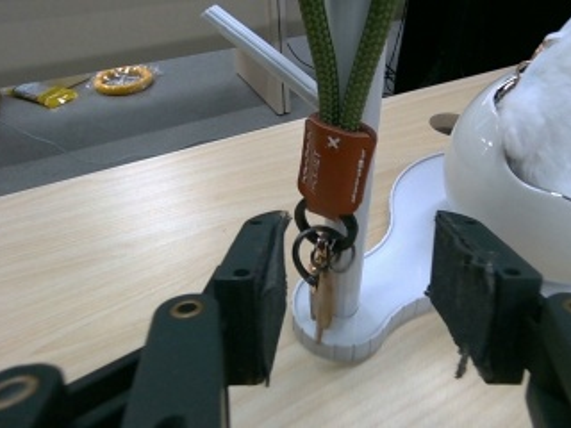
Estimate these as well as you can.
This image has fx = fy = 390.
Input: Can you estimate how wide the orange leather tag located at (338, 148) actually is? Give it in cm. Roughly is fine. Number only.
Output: 2
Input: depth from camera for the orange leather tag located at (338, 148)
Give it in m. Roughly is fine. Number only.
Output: 0.13
